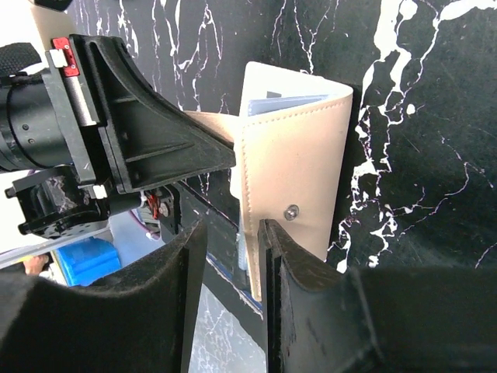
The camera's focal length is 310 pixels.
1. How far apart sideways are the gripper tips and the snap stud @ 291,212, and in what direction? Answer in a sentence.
For the fingers to line up with the snap stud @ 291,212, the hand should shift 3.1 cm to the right.
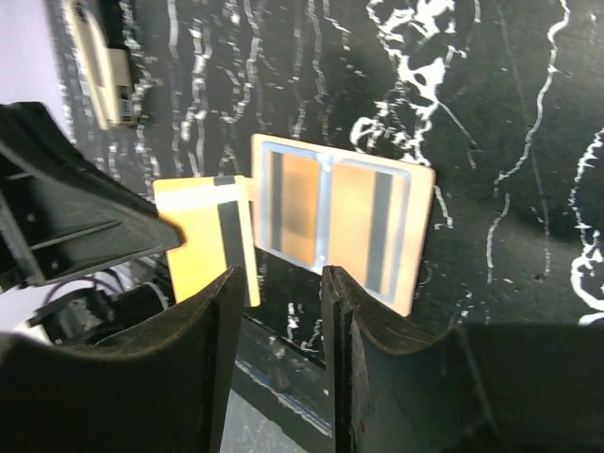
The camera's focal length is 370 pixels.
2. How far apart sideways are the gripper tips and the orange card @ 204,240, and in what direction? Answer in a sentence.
For the fingers to line up with the orange card @ 204,240, the hand should shift 4.9 cm to the left.
